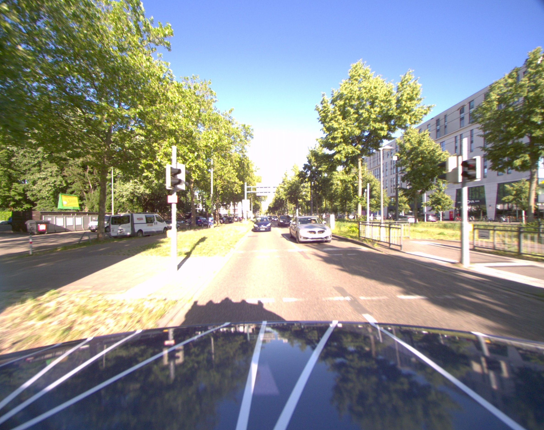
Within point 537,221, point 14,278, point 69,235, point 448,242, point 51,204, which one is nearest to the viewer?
point 14,278

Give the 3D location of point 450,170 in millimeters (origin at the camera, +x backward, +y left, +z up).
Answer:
(-6103, -5031, 1246)

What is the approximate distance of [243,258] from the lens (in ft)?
27.2

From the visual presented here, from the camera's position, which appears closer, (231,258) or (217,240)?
(231,258)

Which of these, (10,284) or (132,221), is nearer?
(10,284)

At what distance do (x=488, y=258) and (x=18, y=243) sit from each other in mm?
26715

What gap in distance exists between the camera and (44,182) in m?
29.7

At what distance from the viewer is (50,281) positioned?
5.17 m

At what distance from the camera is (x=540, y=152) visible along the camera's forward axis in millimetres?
13375

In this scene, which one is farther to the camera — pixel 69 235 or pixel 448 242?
pixel 69 235

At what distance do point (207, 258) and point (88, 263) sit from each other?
3.97 m

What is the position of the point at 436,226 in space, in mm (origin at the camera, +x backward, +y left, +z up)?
(-19925, -15186, -1058)

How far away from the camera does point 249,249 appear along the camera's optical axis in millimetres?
10302

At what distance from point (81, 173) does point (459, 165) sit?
4574 cm

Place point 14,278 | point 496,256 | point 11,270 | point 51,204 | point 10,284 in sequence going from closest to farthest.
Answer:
point 10,284, point 14,278, point 11,270, point 496,256, point 51,204

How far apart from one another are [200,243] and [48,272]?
6.09m

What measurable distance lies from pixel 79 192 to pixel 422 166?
4814cm

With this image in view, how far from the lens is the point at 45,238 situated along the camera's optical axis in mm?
17301

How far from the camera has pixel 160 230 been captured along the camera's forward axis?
1758 cm

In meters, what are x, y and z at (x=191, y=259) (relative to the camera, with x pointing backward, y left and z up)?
(-8.02, 3.14, -1.71)

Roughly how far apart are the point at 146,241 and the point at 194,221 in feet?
45.3

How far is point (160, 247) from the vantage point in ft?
33.3

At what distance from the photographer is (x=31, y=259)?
8116 mm
